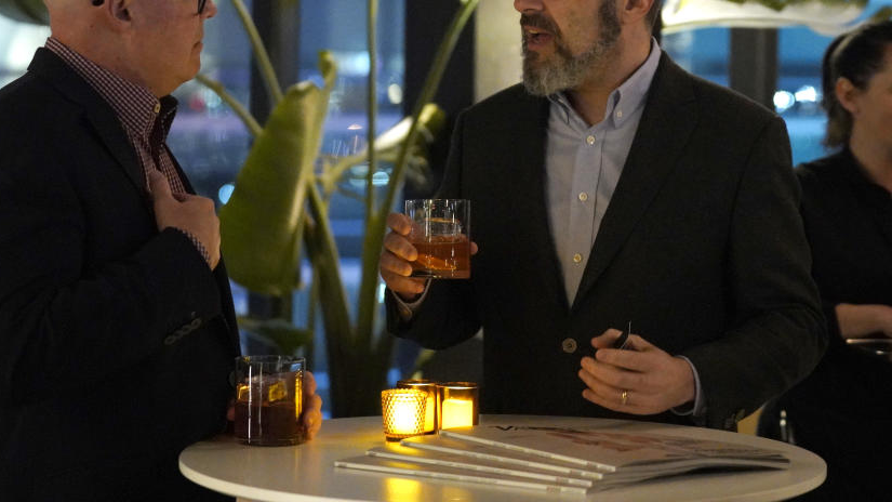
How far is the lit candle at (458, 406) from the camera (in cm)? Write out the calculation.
Edges: (458, 382), (458, 429)
Actual span ~ 5.5 cm
Span in the image = 429 - 382 = 47 px
Focal length ~ 2200 px
Depth = focal length * actual span / span in the image = 2200 * 5.5 / 47 = 257.4 cm
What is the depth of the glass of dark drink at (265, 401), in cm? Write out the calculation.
Edges: (270, 355), (270, 446)
Actual span ~ 10.2 cm
Span in the image = 446 - 355 = 91 px
Depth = focal length * actual span / span in the image = 2200 * 10.2 / 91 = 246.6 cm
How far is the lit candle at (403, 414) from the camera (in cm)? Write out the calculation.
Edges: (399, 388), (399, 440)
Actual span ~ 6.0 cm
Span in the image = 440 - 388 = 52 px
Depth = focal length * actual span / span in the image = 2200 * 6.0 / 52 = 253.8 cm
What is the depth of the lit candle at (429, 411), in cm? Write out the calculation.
Edges: (404, 380), (436, 433)
Actual span ~ 7.1 cm
Span in the image = sqrt((436 - 404)**2 + (433 - 380)**2) = 62 px
Depth = focal length * actual span / span in the image = 2200 * 7.1 / 62 = 251.9 cm
